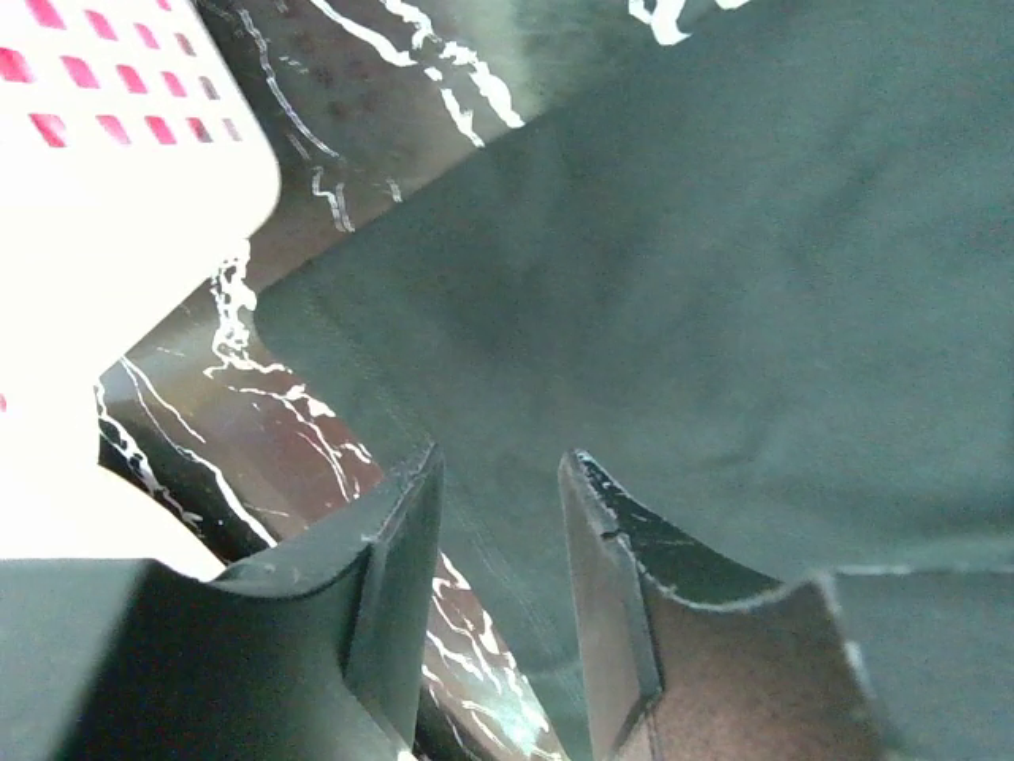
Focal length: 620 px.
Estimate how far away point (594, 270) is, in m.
0.16
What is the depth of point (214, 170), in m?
0.14
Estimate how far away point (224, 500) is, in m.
0.27
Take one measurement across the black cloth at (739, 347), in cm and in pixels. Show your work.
Actual span ~ 14.2 cm
Edges: (590, 94), (865, 561)
Apparent span = sqrt((865 - 590)**2 + (561 - 94)**2) = 542 px
